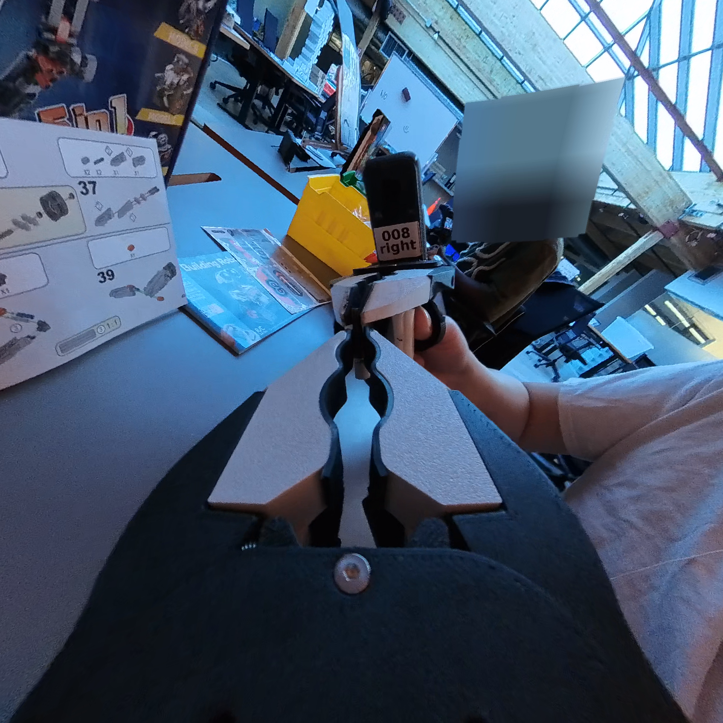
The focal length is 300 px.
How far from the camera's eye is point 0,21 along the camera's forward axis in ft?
0.399

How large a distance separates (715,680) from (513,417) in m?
0.232

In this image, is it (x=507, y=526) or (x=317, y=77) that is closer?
(x=507, y=526)

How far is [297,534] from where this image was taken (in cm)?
7.3

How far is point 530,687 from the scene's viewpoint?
3.9cm

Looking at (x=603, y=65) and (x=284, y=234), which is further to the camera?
(x=603, y=65)

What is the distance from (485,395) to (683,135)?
771.7 cm

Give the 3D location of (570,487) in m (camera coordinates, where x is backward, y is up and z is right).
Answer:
(-0.376, -0.157, 0.260)

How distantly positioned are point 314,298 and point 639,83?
761.5 cm

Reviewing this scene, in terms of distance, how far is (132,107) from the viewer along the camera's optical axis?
191 mm

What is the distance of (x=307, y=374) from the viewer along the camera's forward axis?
103 millimetres

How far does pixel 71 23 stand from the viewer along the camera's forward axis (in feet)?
0.460

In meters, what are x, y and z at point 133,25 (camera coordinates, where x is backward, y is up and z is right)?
(-0.162, 0.179, -0.122)

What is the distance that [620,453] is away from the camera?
325 mm

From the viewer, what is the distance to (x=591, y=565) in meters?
0.054

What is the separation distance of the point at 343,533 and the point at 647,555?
0.862ft

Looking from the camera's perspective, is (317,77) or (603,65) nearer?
(317,77)

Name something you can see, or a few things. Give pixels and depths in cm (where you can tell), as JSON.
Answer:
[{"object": "pale stub", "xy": [362, 369]}, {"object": "grey table", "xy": [117, 430], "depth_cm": 19.0}, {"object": "bin", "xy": [332, 223], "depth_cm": 51.2}]
